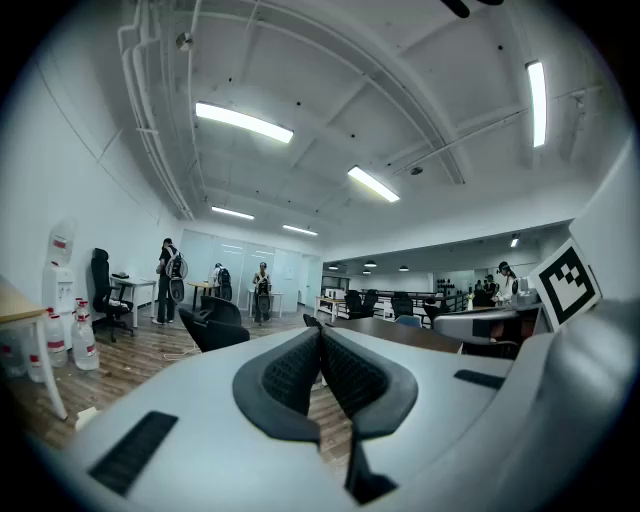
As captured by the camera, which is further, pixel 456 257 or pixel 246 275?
pixel 246 275

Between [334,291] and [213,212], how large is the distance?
18.455 feet

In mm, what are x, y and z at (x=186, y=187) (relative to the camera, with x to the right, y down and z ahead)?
(-4456, -2187, 3906)

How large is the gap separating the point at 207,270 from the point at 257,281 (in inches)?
99.45

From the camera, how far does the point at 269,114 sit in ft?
7.421

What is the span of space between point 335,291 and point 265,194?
426.0 centimetres

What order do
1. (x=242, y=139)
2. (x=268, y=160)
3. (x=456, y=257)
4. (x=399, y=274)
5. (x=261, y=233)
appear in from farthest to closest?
1. (x=261, y=233)
2. (x=399, y=274)
3. (x=456, y=257)
4. (x=268, y=160)
5. (x=242, y=139)

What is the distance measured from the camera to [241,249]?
227.33 inches

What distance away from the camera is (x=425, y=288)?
4913mm

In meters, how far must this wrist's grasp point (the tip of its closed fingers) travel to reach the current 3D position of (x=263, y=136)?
4.056

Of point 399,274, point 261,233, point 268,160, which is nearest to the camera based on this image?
point 268,160

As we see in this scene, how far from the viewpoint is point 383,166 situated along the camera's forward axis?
3375 millimetres

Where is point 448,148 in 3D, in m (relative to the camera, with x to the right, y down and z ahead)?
(2.540, -2.075, 2.140)

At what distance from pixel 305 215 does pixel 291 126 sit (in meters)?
3.853

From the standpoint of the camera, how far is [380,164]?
3326 millimetres

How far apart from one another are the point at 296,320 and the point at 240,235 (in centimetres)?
403.2

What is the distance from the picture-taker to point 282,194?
17.421 feet

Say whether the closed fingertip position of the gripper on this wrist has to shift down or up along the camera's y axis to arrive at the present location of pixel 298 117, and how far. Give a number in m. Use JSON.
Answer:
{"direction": "up", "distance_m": 2.662}

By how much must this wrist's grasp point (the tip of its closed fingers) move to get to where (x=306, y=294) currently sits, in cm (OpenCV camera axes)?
(-64.3, 186.9, 678.8)

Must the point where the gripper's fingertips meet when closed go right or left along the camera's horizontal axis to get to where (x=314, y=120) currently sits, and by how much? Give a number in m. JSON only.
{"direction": "left", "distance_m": 0.119}

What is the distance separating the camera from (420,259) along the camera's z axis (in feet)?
16.203

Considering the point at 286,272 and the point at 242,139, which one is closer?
the point at 242,139

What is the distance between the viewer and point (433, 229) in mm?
3702

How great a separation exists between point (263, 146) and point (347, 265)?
17.219 feet

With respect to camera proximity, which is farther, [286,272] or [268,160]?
[286,272]

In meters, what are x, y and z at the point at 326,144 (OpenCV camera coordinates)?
(0.141, -2.448, 3.024)

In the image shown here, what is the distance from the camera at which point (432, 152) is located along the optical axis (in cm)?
217.5
